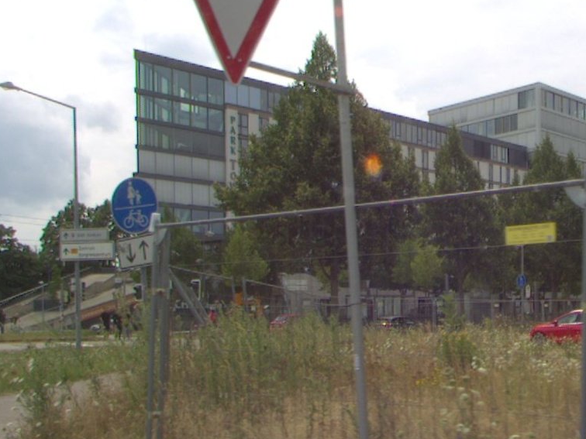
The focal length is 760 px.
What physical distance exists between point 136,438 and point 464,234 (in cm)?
3887

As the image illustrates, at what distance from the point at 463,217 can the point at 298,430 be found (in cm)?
3894

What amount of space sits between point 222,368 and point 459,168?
4065 cm

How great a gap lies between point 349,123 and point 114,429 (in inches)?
127

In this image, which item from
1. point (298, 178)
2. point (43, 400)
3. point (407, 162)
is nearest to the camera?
point (43, 400)

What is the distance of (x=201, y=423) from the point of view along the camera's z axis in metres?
6.34

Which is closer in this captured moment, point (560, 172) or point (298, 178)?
point (298, 178)

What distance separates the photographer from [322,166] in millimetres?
35311

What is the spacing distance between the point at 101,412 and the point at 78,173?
89.4 feet

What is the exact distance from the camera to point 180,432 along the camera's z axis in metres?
6.07

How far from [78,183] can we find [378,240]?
12741mm

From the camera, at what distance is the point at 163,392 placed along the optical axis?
7.08 m

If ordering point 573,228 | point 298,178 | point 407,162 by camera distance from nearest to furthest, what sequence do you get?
point 407,162
point 298,178
point 573,228

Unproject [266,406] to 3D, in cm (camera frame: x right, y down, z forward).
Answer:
(-23, 158, 665)

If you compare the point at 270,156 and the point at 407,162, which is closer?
the point at 407,162

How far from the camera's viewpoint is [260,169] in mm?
37281

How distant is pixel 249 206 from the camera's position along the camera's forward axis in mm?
35913

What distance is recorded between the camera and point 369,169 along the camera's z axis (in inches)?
1380

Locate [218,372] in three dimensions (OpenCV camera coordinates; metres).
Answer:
(-0.65, 1.32, 6.93)

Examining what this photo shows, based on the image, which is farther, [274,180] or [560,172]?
[560,172]

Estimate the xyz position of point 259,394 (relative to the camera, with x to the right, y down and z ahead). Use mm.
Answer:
(-308, 1570, 7129)

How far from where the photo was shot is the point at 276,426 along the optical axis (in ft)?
22.0

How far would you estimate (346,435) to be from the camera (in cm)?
531
